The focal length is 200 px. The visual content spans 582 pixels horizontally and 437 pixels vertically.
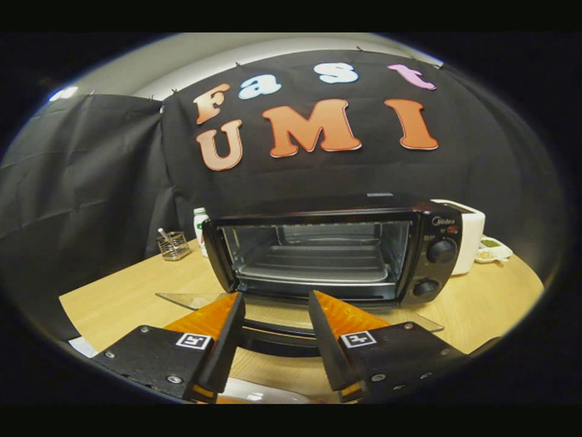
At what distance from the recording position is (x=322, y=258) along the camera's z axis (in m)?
0.330

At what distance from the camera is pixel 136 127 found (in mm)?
763

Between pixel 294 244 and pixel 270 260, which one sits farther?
pixel 294 244

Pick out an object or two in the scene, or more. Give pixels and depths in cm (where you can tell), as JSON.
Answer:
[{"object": "small wire basket", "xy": [173, 245]}, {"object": "light wooden worktop", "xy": [126, 297], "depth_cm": 31.1}, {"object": "white bottle", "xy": [198, 221]}, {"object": "toaster oven", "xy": [335, 255], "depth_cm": 33.7}, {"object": "white appliance", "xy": [470, 234]}, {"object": "small white dish", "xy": [493, 250]}]

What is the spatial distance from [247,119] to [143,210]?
75.7 centimetres

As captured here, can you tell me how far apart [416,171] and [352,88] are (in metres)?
0.459

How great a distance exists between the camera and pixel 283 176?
2.684 ft

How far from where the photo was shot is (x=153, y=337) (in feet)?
0.188

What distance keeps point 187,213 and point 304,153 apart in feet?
2.431

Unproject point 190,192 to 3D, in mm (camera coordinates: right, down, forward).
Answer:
(-567, -173, 1011)

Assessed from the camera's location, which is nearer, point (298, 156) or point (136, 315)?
point (136, 315)

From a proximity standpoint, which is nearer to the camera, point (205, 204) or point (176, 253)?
point (176, 253)

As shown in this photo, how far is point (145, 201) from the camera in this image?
85.7 cm

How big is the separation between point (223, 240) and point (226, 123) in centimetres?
81.9

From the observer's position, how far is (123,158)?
70.8cm

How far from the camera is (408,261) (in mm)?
198

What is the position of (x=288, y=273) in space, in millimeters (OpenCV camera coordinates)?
(-3, 95, 288)

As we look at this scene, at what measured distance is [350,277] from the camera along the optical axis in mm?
256
